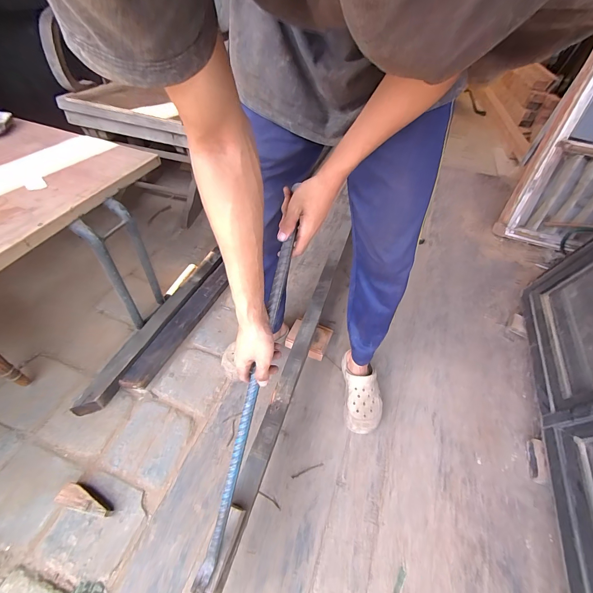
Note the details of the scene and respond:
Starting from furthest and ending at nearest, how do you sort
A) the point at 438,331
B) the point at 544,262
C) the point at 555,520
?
the point at 544,262 → the point at 438,331 → the point at 555,520

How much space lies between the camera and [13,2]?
4.093 feet

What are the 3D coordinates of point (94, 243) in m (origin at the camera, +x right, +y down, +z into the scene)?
(-0.508, -0.133, 0.750)

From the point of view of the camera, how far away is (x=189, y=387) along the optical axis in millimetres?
927

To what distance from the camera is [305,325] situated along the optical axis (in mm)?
989

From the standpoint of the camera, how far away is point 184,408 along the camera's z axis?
2.892 feet

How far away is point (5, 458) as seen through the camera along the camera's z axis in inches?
29.52

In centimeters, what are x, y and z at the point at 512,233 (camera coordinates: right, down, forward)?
(110.6, -32.1, 153.1)

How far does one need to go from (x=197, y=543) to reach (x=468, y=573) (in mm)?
647

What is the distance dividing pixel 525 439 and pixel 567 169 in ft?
4.315

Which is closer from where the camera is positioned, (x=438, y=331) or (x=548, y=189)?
(x=438, y=331)

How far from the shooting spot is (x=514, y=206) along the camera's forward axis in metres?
1.505

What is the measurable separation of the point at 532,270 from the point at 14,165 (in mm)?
2070

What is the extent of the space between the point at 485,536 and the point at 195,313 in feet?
3.477

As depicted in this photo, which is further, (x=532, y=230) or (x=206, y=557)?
(x=532, y=230)

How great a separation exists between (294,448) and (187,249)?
37.52 inches

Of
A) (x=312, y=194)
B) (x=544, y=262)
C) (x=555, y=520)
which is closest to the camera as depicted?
(x=312, y=194)

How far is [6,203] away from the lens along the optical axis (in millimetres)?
695

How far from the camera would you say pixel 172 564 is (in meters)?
0.650

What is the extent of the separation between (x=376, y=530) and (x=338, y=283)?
2.822 ft

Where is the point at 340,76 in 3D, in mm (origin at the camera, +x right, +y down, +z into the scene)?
(63, -315, 437)

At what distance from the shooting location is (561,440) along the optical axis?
0.800 meters
